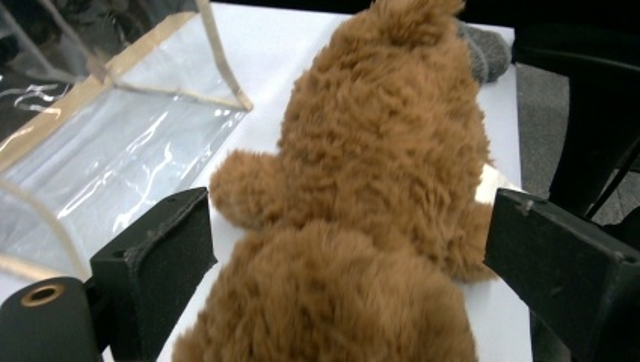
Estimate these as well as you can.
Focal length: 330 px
Which is the more faraway one, the bear at (378,151) or the bag at (113,151)?
=> The bag
For this image, determine the depth of the surface at (159,288). Give it in inches.
=> ~2.7 inches
Give an estimate of the distance between the surface at (510,239) and the bear at (378,151). Give it in inches.
=> ~2.8 inches
